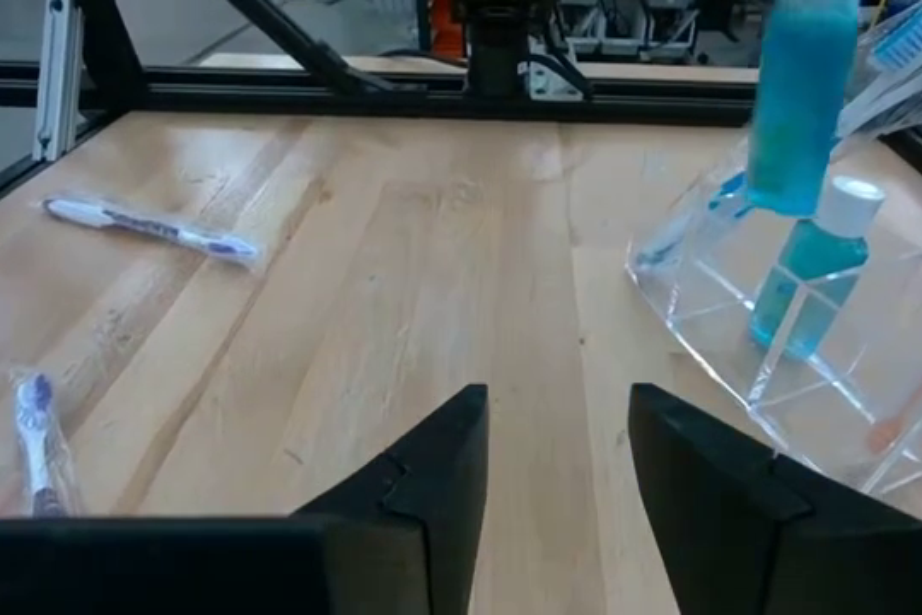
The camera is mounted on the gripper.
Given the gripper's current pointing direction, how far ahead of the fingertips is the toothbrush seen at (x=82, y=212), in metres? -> around 0.280 metres
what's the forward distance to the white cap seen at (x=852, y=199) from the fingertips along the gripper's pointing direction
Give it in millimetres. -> around 139 millimetres
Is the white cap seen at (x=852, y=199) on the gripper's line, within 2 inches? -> no
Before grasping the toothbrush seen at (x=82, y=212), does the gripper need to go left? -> yes
